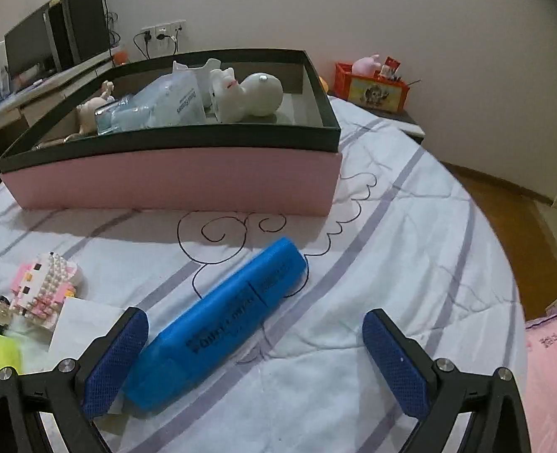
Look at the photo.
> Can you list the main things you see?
Blue rounded object, pink box with dark rim, white figurine, clear plastic item, beaded pink trinket, red crate, striped cloth, gripper fingers
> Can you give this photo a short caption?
Gripper over a striped cloth
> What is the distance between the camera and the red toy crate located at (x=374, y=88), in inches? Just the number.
38.0
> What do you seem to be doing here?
Perhaps reaching for a small item
